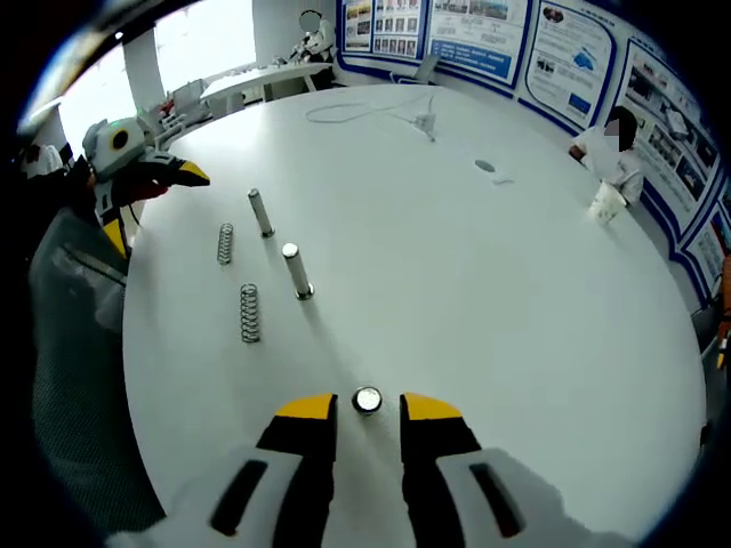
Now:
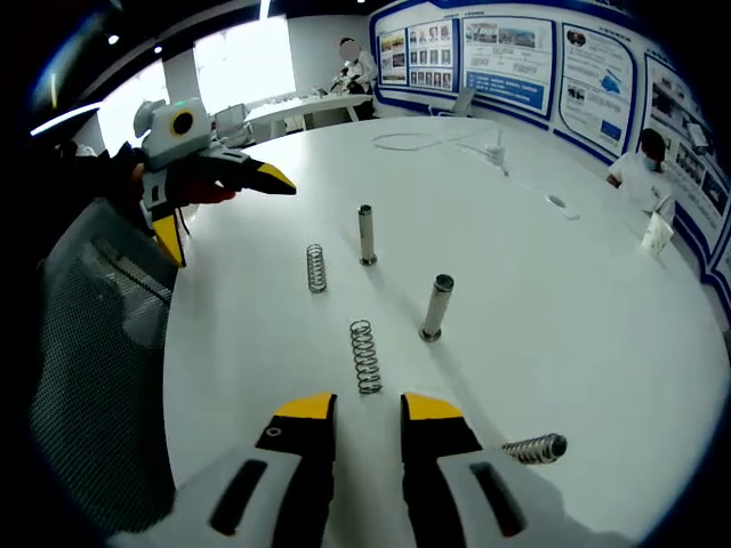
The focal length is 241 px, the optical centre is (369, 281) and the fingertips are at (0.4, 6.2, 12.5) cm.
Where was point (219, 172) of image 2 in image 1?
[154, 172]
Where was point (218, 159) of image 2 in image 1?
[151, 162]
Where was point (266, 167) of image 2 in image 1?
[187, 165]
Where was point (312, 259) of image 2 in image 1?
[224, 237]
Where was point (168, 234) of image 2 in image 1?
[114, 235]
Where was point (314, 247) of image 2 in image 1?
[226, 225]
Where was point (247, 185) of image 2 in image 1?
[175, 181]
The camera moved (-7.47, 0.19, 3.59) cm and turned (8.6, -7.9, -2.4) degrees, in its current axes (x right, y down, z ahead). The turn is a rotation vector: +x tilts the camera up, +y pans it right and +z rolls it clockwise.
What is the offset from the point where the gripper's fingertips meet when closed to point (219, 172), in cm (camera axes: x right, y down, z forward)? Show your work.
Same point in image 1: (154, 172)
Lens distortion: too large to triangulate
Depth by eye ≈ 19.7 cm
Right of the camera ≈ -15.7 cm
Down from the camera ≈ -11.4 cm
From the fingertips = (right, down, depth) - fingertips = (-15.7, -11.4, 19.7) - (0.4, 6.2, 12.5) = (-16.1, -17.6, 7.2) cm
Between the fingers? no
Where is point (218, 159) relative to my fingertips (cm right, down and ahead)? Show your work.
Same point in image 1: (151, 162)
Lens distortion: too large to triangulate
Depth by eye ≈ 18.8 cm
Right of the camera ≈ -15.5 cm
Down from the camera ≈ -12.6 cm
From the fingertips = (right, down, depth) - fingertips = (-15.5, -12.6, 18.8) - (0.4, 6.2, 12.5) = (-15.9, -18.8, 6.3) cm
Between the fingers? no
